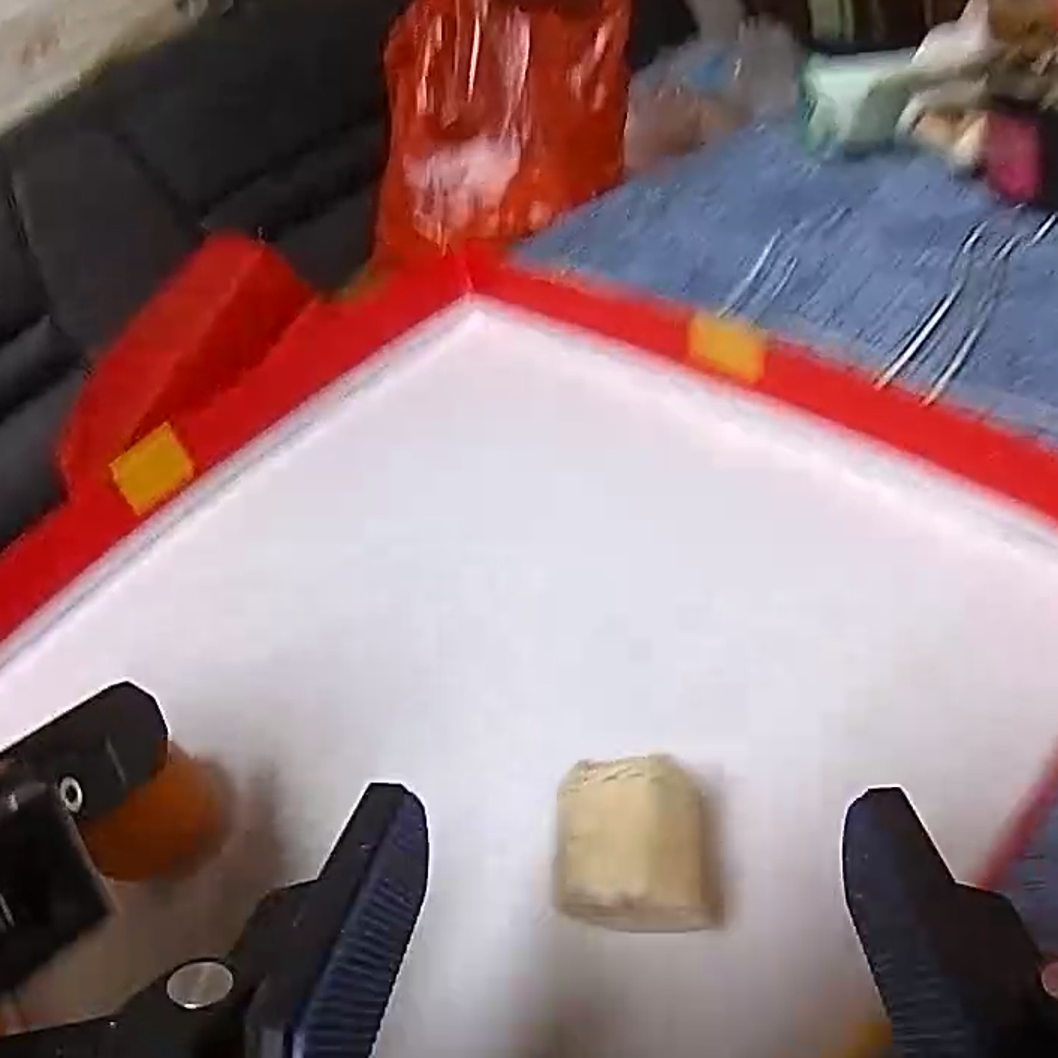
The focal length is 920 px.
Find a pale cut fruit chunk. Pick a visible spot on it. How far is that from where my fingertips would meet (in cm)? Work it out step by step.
Where the fingertips would meet: at (638, 819), depth: about 12.9 cm
Pale cut fruit chunk: at (639, 864), depth: about 15.7 cm
Ahead = object depth - fingertip depth = 15.7 - 12.9 = 2.8 cm
Right of the fingertips: about 0.1 cm
Down from the fingertips: about 1.6 cm
Total distance = sqrt(ahead^2 + right^2 + down^2) = sqrt(2.8^2 + 0.1^2 + 1.6^2) = 3.2 cm
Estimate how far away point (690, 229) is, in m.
0.357
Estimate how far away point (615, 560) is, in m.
0.233
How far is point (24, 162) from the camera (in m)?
0.826
